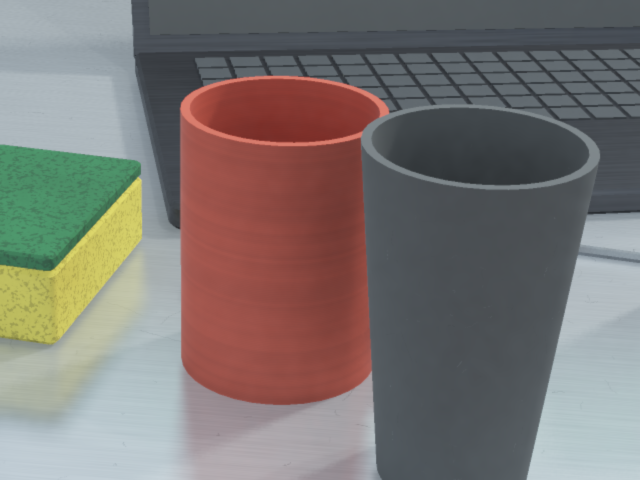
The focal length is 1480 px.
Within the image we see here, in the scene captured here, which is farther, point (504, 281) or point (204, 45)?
point (204, 45)

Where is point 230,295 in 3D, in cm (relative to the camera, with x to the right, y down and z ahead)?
(-3.0, 1.8, 48.8)

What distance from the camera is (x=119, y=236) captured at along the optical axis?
586 millimetres

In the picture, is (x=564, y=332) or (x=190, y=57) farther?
(x=190, y=57)

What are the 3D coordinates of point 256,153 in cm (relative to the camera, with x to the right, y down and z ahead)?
(-2.0, -2.7, 46.4)

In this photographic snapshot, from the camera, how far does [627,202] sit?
66.0 centimetres

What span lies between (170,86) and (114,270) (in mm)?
201

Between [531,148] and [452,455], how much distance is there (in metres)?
0.096

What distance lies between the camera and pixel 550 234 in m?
0.407

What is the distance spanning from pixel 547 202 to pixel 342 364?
0.129m

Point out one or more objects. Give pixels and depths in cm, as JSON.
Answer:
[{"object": "mug", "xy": [275, 238], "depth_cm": 47.6}]

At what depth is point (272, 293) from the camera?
48.4 centimetres

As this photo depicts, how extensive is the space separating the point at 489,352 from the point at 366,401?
94 mm

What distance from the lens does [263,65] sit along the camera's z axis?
80.1 centimetres

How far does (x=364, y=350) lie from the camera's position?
20.17 inches

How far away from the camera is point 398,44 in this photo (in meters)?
0.841

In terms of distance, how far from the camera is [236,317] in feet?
1.609

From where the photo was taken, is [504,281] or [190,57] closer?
[504,281]
